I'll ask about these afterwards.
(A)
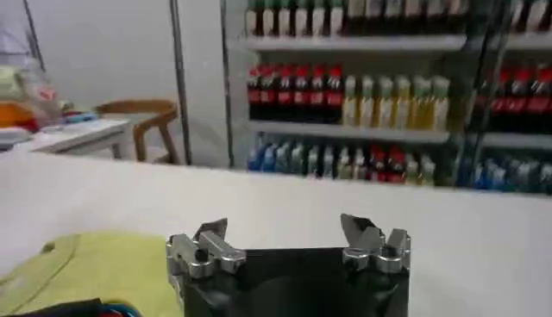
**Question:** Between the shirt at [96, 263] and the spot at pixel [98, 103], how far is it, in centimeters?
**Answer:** roughly 232.1 centimetres

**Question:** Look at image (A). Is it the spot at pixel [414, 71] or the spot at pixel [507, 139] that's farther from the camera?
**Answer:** the spot at pixel [414, 71]

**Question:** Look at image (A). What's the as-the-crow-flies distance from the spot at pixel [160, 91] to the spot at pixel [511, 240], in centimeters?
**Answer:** roughly 213.6 centimetres

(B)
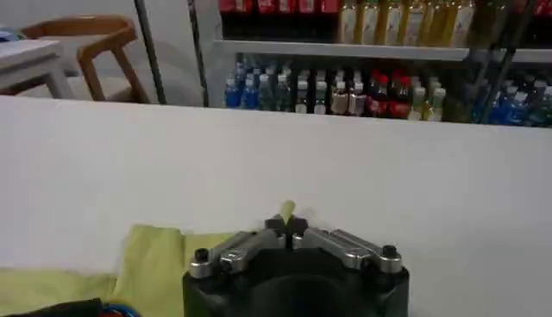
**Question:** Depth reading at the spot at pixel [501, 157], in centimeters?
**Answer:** roughly 29.8 centimetres

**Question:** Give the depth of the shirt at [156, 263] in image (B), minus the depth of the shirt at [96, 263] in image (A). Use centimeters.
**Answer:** -13.8 centimetres

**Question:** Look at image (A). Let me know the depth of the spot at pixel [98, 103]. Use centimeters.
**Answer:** roughly 222.8 centimetres

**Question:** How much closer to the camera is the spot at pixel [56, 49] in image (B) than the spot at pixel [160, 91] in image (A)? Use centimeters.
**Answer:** 124.6 centimetres

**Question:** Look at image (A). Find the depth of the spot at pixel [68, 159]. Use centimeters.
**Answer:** roughly 68.9 centimetres

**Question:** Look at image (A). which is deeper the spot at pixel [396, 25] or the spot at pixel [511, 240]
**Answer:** the spot at pixel [396, 25]

